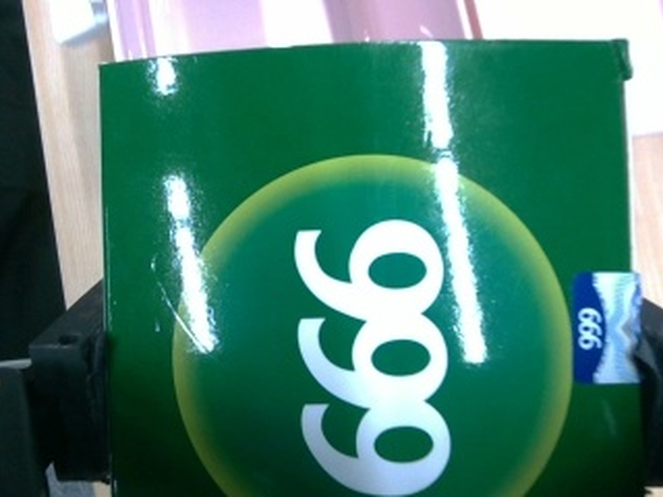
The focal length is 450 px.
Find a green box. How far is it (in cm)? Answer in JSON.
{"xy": [367, 193], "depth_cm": 6.7}
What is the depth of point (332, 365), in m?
0.067
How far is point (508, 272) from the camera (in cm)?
6.7
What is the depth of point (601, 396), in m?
0.067
